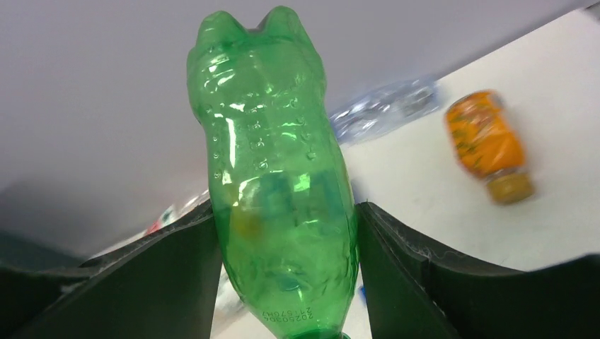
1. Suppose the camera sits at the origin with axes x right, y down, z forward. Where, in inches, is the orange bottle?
[7.7, -0.6, 12.2]
